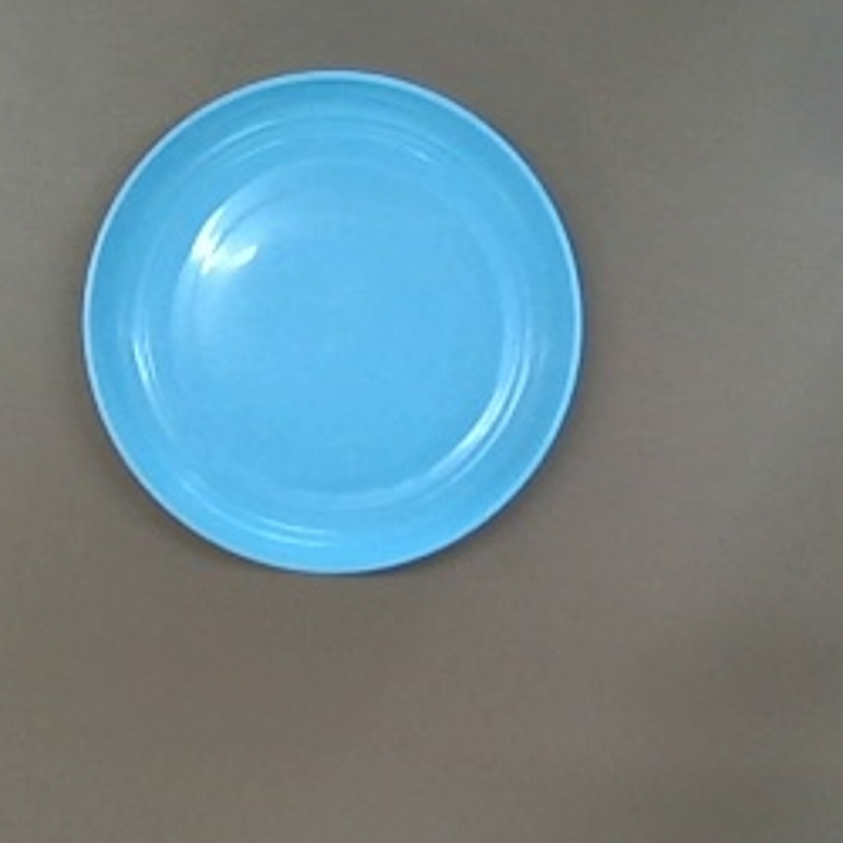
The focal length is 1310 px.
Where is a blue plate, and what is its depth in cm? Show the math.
Pixel: (328, 284)
Endpoints: (156, 146), (507, 497)
Apparent span = √((507 − 156)² + (497 − 146)²) = 496 px
Actual span ≈ 20.1 cm
Depth = focal length × actual span ÷ apparent span = 1310 × 20.1 ÷ 496 = 53.1 cm
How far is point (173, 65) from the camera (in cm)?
53.8
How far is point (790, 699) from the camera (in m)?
0.558
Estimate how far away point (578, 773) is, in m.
0.563
